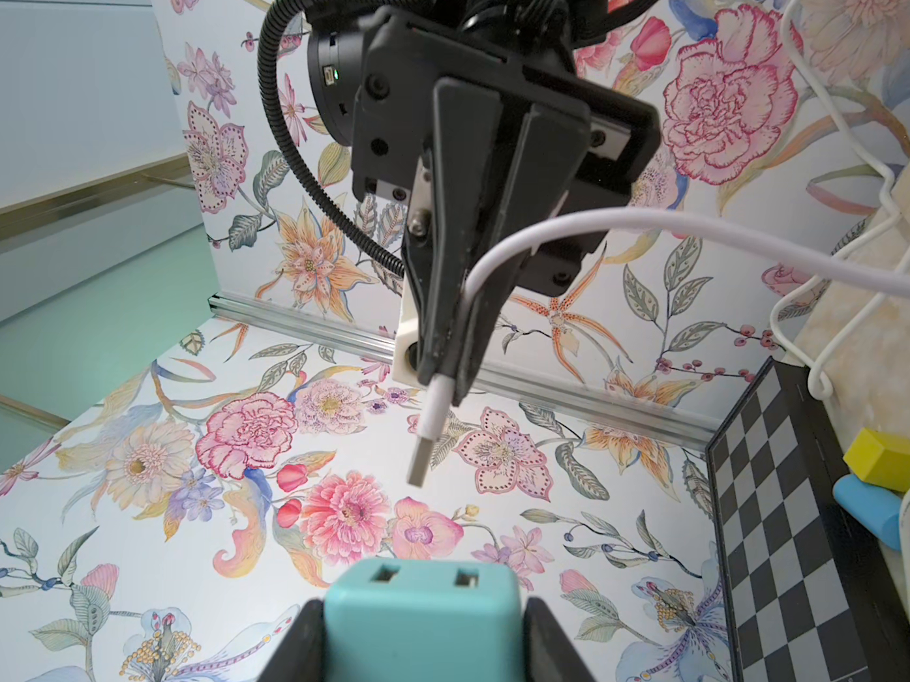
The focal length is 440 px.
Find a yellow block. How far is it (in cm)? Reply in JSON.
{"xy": [887, 461], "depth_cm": 32.0}
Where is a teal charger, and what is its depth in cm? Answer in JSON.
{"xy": [422, 621], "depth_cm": 8.3}
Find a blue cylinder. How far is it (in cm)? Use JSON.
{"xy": [870, 502], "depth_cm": 32.3}
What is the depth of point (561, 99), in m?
0.122
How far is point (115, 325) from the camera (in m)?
1.048
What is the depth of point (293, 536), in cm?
55.2
